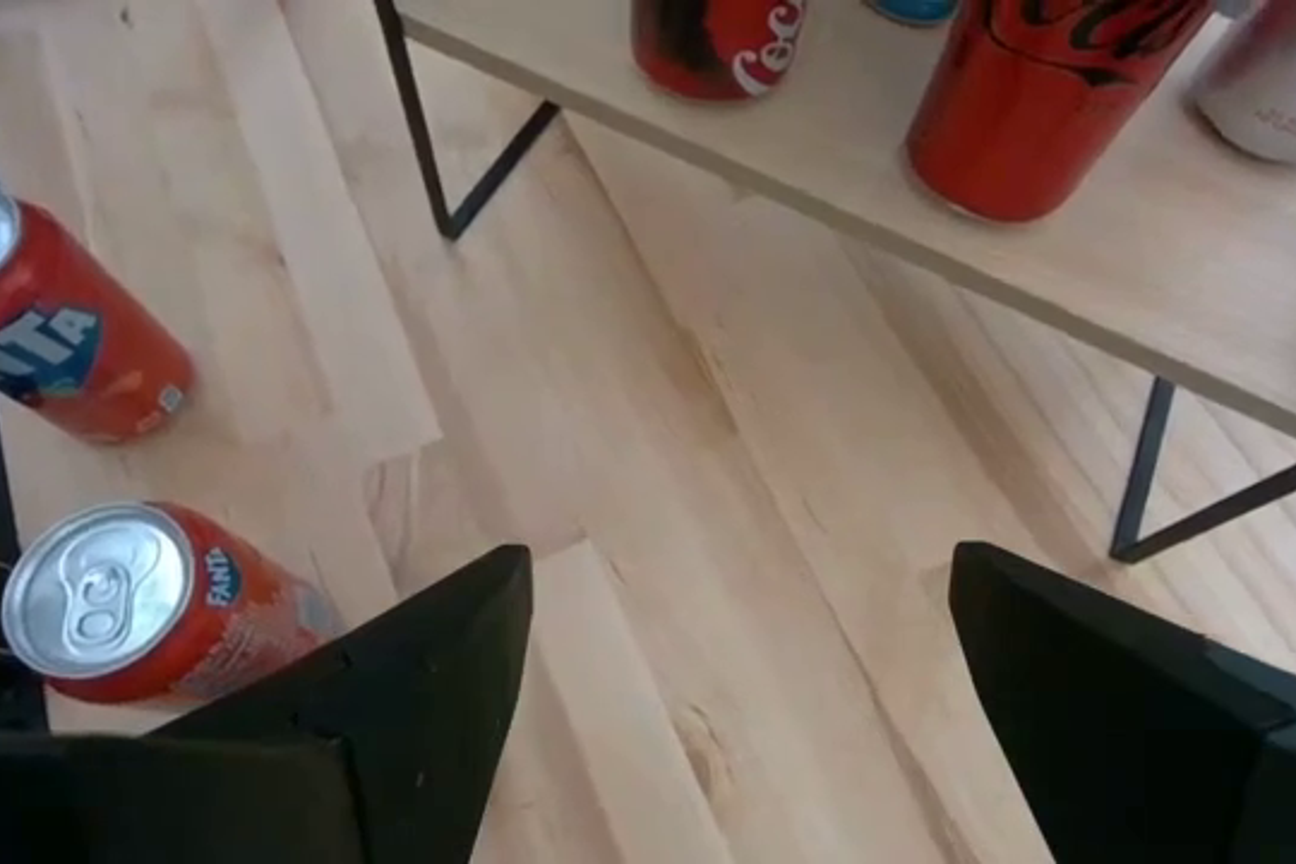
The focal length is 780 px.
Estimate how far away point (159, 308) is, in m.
0.411
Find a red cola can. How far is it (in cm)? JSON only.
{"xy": [714, 46], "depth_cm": 28.2}
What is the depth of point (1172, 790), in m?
0.067
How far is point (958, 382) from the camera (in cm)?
43.3
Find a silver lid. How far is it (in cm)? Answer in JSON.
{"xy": [99, 586], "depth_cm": 23.9}
